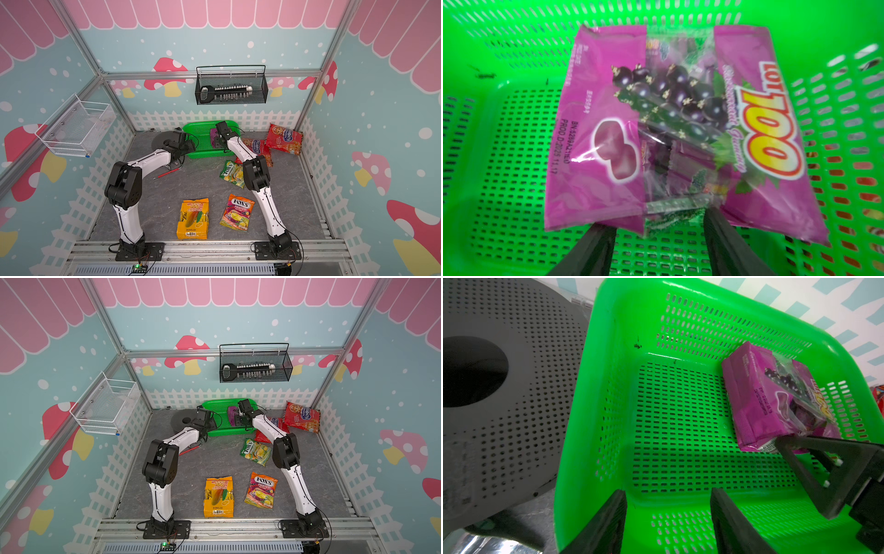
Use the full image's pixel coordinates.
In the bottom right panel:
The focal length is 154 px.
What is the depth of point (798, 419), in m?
0.20
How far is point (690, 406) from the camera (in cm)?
23.6
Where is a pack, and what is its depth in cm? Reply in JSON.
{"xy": [773, 401], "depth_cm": 19.7}
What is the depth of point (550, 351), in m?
0.14
